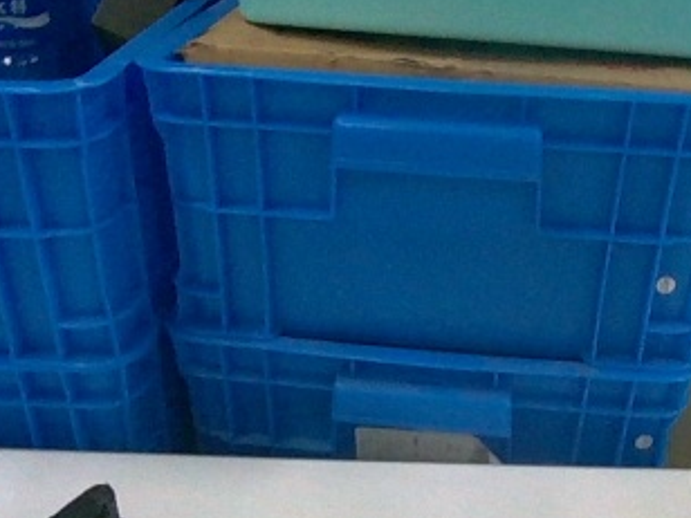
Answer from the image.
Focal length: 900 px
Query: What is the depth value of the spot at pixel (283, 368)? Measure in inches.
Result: ~20.7 in.
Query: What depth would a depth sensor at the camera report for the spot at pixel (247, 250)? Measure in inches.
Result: ~19.7 in.
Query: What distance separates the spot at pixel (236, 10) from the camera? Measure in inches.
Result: ~23.2 in.
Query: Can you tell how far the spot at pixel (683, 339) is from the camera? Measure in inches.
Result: ~19.3 in.
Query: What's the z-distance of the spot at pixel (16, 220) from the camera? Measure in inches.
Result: ~18.3 in.
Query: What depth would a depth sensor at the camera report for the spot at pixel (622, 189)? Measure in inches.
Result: ~18.0 in.
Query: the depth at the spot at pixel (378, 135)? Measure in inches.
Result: ~17.6 in.
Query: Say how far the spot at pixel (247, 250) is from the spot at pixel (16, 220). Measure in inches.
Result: ~4.6 in.
